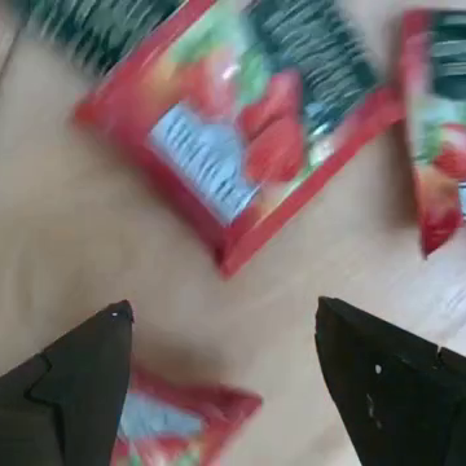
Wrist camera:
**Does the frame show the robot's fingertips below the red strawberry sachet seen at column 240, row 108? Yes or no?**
yes

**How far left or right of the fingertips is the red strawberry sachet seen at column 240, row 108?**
5 mm to the right

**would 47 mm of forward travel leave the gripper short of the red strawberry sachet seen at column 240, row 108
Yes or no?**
no

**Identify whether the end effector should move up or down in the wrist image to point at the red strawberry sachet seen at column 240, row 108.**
up

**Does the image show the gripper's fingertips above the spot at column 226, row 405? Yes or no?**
yes

